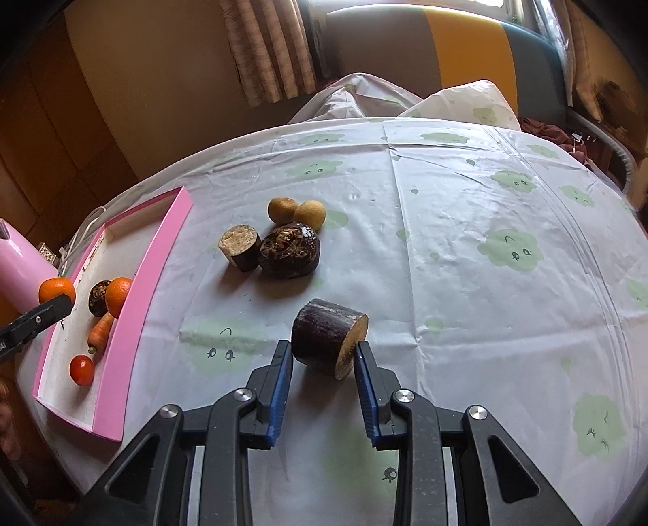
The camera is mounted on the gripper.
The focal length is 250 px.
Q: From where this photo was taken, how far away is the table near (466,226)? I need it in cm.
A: 17.5cm.
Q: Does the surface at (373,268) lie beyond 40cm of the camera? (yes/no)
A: No.
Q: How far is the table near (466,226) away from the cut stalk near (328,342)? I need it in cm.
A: 15.1cm.
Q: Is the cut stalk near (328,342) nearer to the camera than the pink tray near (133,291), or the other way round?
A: The cut stalk.
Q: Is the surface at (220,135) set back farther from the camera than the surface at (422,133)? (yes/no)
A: Yes.
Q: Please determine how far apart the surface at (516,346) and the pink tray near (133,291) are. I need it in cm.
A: 28.5cm.
